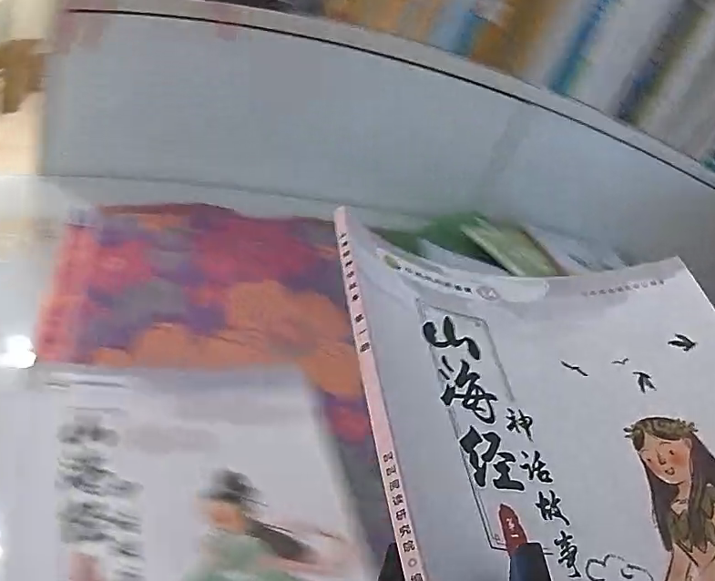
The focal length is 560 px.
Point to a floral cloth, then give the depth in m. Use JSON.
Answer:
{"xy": [195, 283], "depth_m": 0.406}

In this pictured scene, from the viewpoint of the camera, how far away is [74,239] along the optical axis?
420 millimetres

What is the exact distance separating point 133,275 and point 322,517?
24.2cm

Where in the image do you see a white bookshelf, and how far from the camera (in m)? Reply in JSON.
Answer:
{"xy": [604, 146], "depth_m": 0.630}

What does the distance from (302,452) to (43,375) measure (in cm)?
14.9

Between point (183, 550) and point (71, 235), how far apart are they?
311mm

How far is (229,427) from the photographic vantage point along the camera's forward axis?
0.902 ft

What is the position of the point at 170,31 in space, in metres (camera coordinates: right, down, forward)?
(-0.179, -0.247, 0.465)

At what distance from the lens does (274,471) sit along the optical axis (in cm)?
26.0

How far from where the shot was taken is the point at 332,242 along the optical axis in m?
0.514

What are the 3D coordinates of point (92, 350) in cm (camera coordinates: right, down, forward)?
(-16.8, 2.9, 32.6)

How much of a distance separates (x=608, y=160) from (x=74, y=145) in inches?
23.83

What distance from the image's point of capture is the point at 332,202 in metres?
0.614

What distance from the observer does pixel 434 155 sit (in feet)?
1.989

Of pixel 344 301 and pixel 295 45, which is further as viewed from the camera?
pixel 295 45

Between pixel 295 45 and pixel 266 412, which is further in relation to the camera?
pixel 295 45

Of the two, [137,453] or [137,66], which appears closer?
[137,453]

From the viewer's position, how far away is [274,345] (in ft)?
1.235

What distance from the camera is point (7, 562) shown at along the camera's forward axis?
0.184 m

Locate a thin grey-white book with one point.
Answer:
(605,447)
